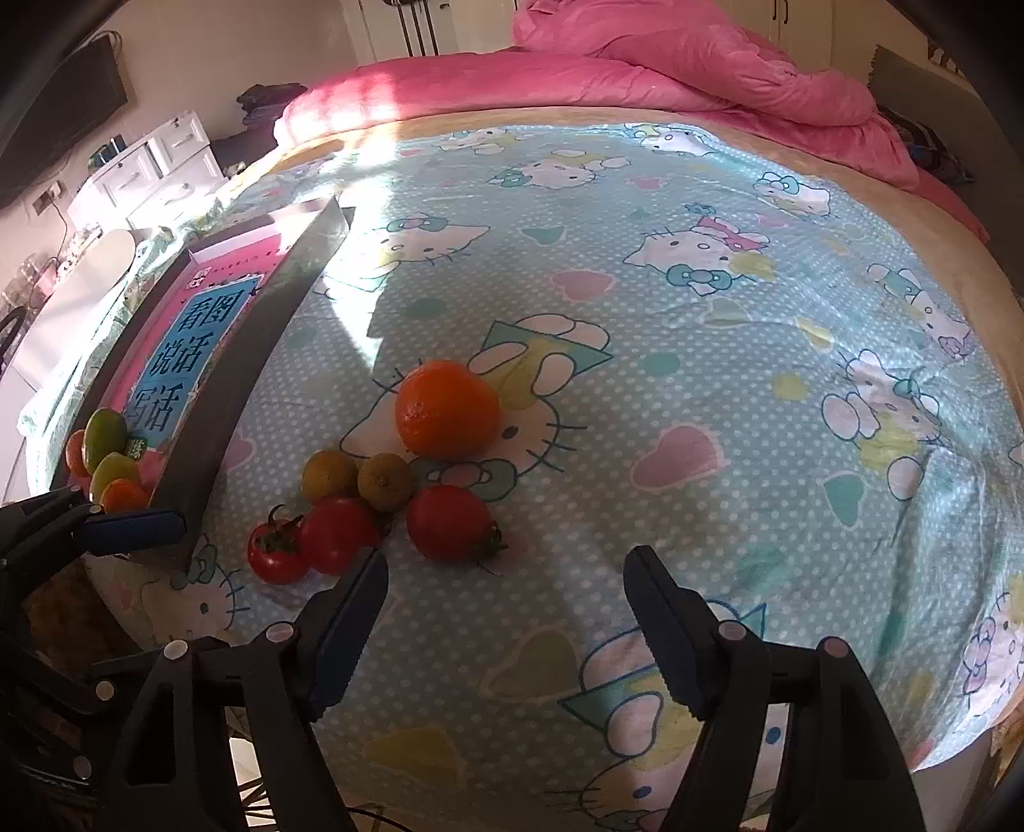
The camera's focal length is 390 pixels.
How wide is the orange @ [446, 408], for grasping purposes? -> approximately 4.2 cm
